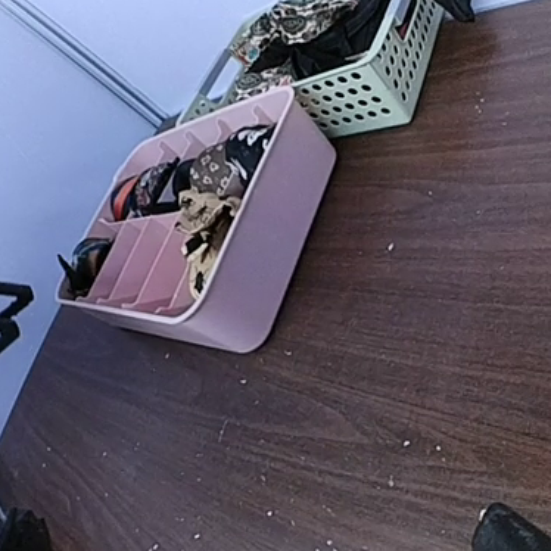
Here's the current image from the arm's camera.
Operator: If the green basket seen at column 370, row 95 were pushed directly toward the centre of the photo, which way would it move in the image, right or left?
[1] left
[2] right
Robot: 1
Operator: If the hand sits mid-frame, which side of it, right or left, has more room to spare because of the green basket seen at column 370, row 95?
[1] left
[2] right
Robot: 1
